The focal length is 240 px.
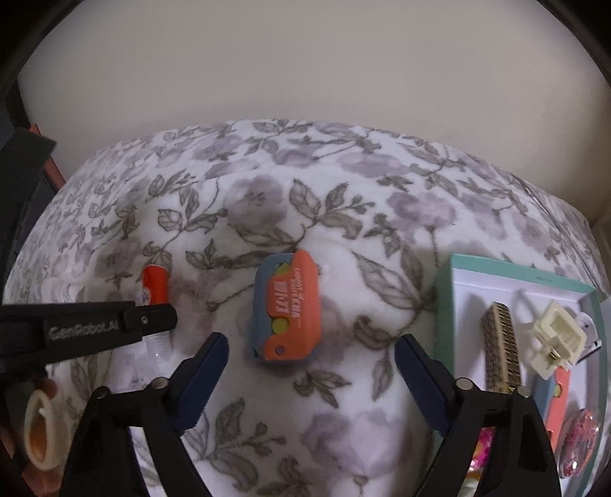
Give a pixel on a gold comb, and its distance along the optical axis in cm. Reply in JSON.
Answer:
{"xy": [502, 352], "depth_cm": 9.3}

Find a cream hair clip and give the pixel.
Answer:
[556,338]

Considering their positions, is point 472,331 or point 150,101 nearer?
point 472,331

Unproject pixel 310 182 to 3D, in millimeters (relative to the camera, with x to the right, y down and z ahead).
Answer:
(1, -84, 215)

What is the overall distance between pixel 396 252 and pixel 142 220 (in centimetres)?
26.1

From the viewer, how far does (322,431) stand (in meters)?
0.112

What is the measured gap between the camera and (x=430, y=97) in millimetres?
224

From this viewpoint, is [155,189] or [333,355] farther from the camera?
[155,189]

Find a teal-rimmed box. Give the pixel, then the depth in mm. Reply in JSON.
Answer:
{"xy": [445, 291], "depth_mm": 131}

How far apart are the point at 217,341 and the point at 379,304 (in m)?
0.103

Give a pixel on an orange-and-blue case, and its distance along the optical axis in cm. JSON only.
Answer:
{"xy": [286, 306], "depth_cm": 13.2}

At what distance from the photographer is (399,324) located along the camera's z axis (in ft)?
0.467

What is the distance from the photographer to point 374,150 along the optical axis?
0.798ft

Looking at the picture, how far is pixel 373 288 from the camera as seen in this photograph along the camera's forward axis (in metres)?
0.156

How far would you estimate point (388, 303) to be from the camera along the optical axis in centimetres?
15.0

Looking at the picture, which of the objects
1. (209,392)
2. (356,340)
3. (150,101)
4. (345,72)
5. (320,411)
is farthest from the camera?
(150,101)

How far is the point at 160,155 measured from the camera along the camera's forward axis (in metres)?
0.293

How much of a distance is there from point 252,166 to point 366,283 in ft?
0.588

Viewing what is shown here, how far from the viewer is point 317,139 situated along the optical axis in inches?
10.29

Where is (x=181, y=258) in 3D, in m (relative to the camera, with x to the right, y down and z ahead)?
(-0.109, -0.010, 0.180)

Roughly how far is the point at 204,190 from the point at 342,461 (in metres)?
0.263
